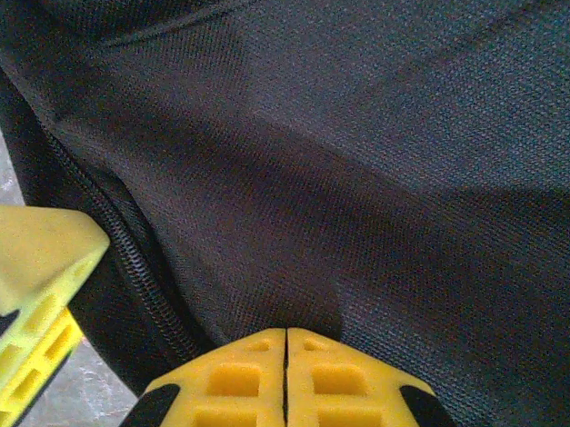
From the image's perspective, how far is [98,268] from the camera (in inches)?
4.42

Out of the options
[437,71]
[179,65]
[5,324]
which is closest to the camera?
[5,324]

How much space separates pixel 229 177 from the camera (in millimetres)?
106

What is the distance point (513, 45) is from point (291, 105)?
6.5cm

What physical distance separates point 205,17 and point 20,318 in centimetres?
10.9

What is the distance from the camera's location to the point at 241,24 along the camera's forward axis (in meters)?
0.121

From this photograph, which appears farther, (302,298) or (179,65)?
(179,65)

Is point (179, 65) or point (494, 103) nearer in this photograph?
point (494, 103)

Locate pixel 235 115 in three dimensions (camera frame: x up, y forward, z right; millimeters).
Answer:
(33, 119, -16)

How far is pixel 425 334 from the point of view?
0.314 ft

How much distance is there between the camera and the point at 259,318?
97 mm

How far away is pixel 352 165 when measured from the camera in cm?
11.0

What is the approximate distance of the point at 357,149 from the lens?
0.109 meters

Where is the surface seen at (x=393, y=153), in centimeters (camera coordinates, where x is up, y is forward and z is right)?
(1.8, 10.7, 3.3)

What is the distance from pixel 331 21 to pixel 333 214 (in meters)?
0.061

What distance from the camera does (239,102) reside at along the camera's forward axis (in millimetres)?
120

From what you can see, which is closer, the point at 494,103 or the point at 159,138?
the point at 494,103

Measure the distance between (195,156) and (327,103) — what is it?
0.151ft

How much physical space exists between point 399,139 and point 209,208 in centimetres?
6.0

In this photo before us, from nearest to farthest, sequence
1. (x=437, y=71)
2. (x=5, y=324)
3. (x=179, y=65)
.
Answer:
(x=5, y=324) → (x=437, y=71) → (x=179, y=65)

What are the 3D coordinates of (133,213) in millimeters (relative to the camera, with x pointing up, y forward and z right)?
(0, 115, -49)

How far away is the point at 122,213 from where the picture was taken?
115 mm

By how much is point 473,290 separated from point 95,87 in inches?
5.74
